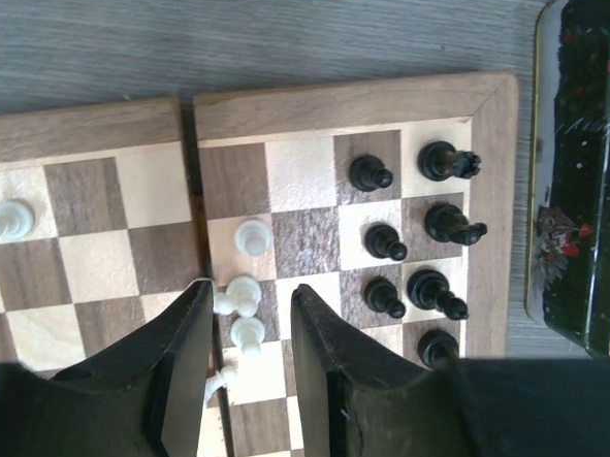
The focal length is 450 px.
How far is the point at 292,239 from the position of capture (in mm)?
201

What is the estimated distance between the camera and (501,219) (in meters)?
0.220

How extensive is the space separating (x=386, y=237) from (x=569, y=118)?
4.03 inches

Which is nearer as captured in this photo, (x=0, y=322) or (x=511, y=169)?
(x=0, y=322)

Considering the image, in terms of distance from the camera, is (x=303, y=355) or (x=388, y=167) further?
(x=388, y=167)

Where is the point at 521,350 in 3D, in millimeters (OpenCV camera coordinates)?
(124, 70, 268)

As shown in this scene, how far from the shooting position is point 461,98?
0.203m

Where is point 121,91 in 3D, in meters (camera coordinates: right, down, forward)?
(-0.084, -0.063, 0.198)

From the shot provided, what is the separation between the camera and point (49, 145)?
0.171m

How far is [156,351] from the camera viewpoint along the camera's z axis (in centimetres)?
8.3

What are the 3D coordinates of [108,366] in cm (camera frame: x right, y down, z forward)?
(-3.4, 2.4, 7.3)

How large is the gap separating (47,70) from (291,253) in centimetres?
13.7

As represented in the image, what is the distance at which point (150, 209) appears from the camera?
0.605 ft

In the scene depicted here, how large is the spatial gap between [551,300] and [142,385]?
9.18 inches

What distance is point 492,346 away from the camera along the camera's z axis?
0.769ft

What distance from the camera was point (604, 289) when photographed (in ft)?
0.685

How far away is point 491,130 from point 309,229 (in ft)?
0.305

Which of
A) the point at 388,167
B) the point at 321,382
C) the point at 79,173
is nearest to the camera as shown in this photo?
the point at 321,382

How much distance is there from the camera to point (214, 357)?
205 millimetres

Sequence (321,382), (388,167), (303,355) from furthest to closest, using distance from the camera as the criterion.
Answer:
(388,167) → (303,355) → (321,382)

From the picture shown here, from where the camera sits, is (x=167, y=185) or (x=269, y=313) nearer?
(x=167, y=185)

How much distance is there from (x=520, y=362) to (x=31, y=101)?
0.220 metres

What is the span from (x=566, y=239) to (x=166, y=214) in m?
0.188
